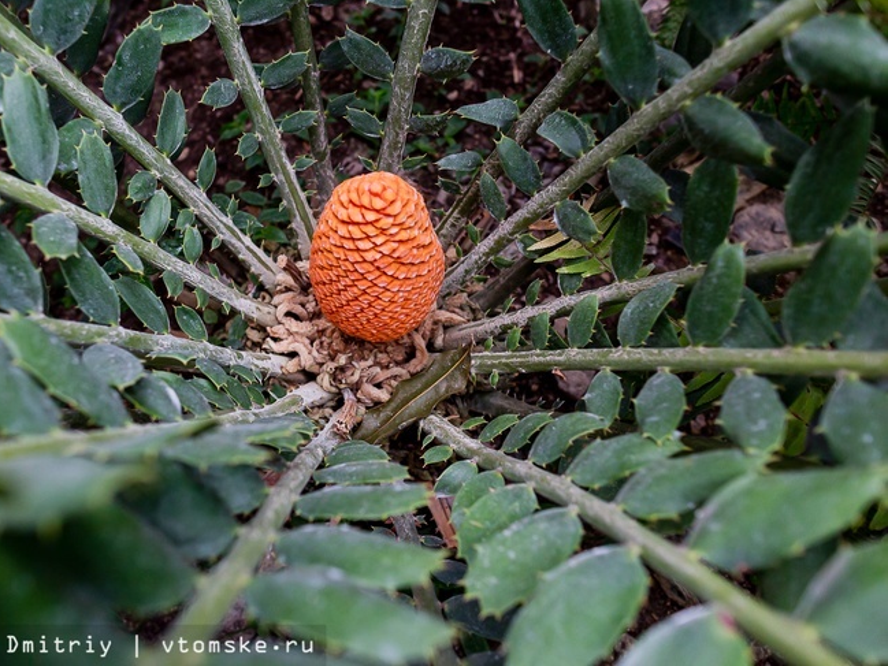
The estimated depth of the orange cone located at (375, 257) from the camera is 117 cm.
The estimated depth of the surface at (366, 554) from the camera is 80 cm.
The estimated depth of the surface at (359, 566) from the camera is 79 cm.
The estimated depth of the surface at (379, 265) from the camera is 118 cm.
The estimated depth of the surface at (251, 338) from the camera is 164 cm.
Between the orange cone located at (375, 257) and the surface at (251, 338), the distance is 54 cm.
